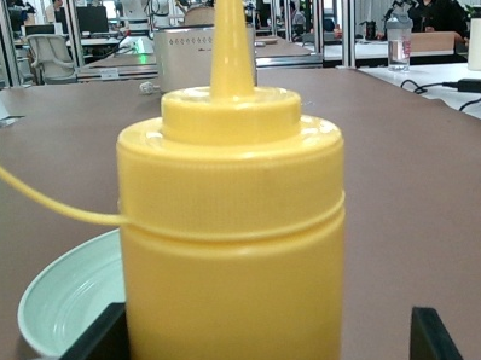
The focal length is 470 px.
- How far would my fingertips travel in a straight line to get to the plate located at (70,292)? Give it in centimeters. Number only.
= 23.1
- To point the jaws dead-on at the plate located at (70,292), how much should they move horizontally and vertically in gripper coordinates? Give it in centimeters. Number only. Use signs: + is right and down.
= -15.6, 6.2
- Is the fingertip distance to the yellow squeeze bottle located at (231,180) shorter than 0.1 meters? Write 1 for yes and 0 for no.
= 1
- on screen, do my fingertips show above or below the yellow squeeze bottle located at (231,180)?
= below
